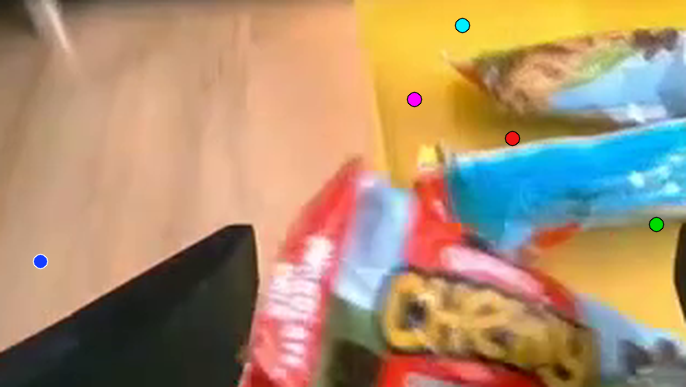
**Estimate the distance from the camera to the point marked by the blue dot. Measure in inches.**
8.8 inches

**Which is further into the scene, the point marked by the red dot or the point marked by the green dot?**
The point marked by the red dot

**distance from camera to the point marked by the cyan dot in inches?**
11.2 inches

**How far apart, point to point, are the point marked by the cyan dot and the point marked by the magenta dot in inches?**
1.9 inches

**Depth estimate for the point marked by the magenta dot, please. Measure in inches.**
10.1 inches

